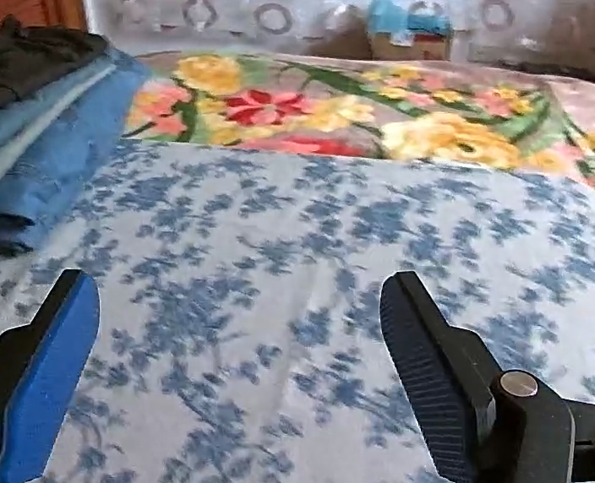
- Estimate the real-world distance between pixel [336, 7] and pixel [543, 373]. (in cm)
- 194.8 cm.
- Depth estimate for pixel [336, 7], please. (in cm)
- 198.9 cm.
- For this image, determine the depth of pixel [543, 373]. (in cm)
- 33.3 cm.
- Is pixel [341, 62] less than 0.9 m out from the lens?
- No.
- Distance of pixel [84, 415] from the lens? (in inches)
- 12.4 in.
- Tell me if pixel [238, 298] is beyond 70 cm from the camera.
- No.
